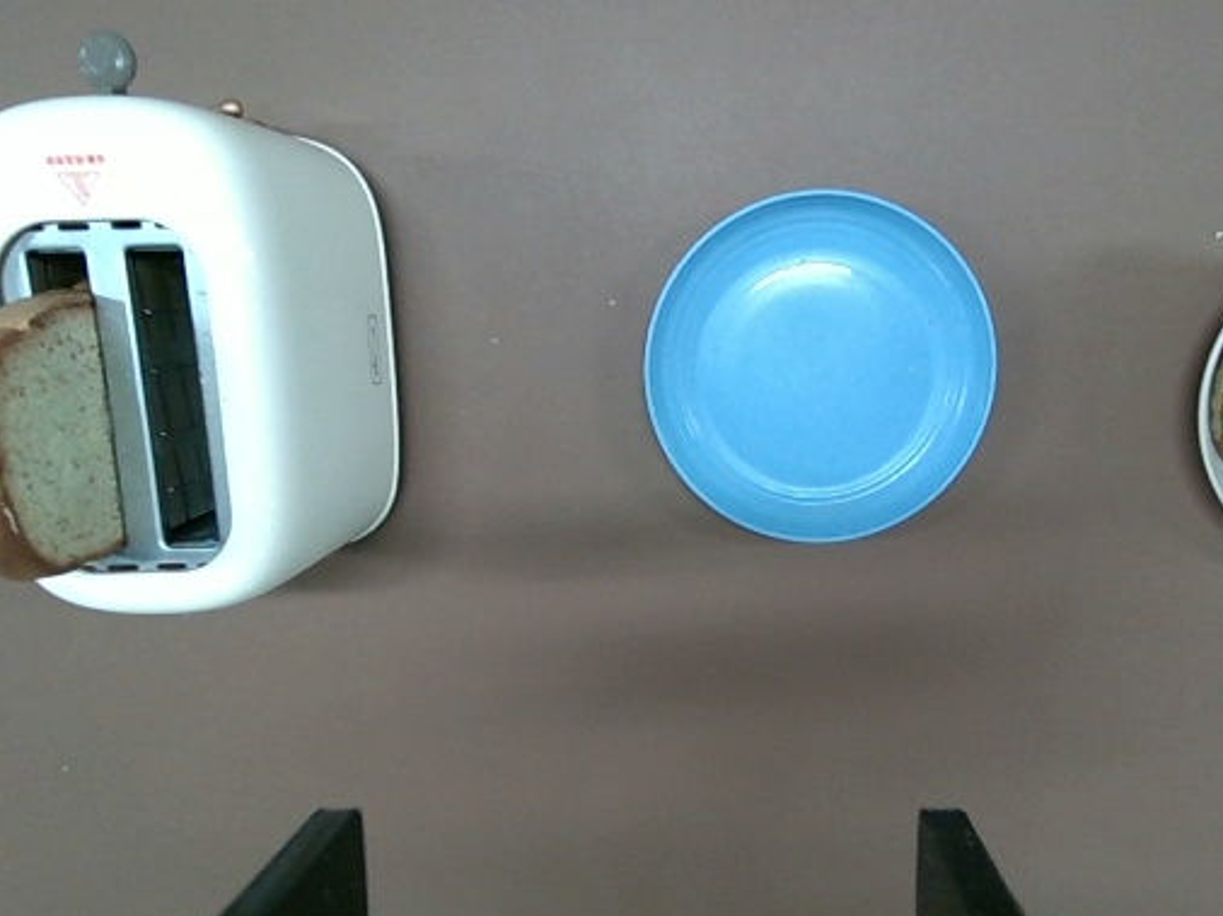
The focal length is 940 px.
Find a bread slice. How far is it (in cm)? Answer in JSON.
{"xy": [15, 385], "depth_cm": 34.4}
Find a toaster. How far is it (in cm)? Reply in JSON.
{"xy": [221, 235], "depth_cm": 38.6}
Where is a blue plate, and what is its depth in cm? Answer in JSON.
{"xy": [822, 341], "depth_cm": 54.5}
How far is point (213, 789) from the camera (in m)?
0.610
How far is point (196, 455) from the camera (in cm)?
44.6
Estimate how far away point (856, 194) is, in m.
0.509
